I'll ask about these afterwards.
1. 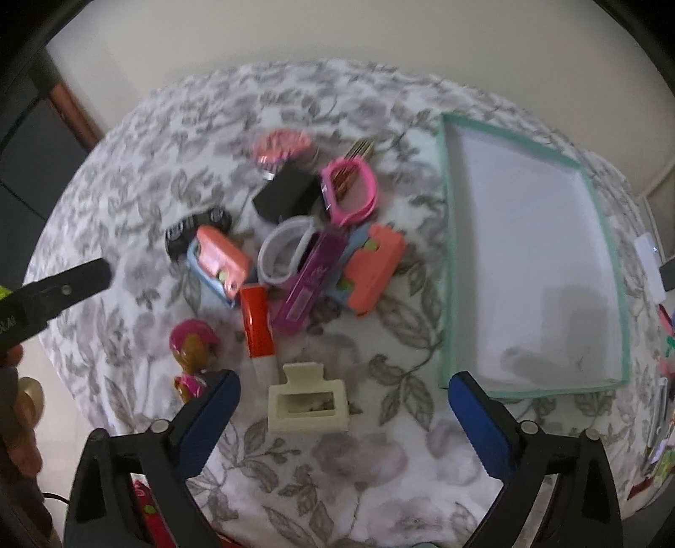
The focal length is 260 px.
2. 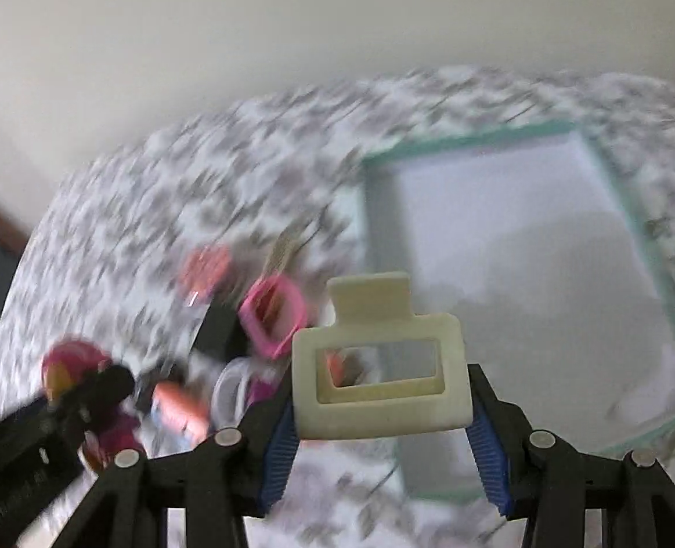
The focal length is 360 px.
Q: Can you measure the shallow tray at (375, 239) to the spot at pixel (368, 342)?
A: About 0.215 meters
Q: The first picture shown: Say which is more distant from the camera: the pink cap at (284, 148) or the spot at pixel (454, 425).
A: The pink cap at (284, 148)
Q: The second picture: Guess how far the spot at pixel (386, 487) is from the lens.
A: About 0.219 meters
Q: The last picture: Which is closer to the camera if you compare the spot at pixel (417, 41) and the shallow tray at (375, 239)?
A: The shallow tray at (375, 239)
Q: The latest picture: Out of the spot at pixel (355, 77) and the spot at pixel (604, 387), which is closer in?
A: The spot at pixel (604, 387)
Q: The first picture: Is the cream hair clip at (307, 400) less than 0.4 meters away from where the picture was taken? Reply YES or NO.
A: YES
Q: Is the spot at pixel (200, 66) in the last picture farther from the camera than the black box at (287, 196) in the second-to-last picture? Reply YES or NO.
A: YES
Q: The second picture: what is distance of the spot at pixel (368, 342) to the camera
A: About 0.103 meters
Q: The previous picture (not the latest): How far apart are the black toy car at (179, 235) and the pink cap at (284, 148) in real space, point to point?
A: About 0.129 meters
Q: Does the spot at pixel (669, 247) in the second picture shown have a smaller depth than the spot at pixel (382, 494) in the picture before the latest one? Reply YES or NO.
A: NO
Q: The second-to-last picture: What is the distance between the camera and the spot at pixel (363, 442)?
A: About 0.165 meters
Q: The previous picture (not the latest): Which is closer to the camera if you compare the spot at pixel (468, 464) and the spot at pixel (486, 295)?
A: The spot at pixel (468, 464)
